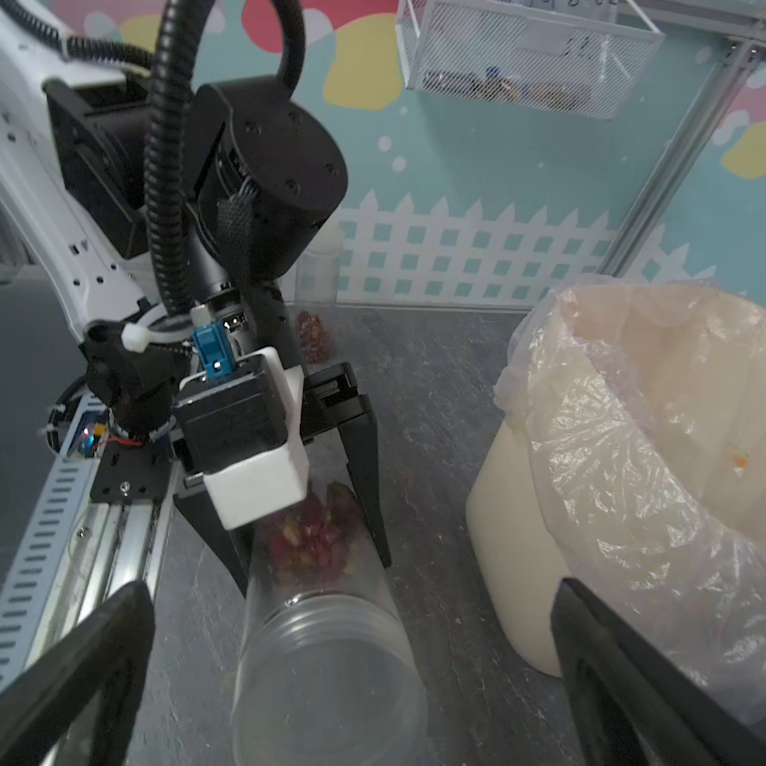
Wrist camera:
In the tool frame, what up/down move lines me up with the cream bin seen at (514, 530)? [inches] 7.2 down
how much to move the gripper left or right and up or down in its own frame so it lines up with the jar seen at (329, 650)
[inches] 0.3 to the left and 1.9 down
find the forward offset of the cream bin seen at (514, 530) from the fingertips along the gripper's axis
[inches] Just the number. 8.0
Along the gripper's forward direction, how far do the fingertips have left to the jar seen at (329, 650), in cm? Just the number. 2.2
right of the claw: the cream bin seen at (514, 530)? Yes
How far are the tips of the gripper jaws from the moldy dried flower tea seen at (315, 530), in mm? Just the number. 107
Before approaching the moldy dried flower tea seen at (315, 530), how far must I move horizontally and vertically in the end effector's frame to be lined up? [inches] 0.8 to the left and 2.5 down
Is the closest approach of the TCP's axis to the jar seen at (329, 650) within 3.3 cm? No
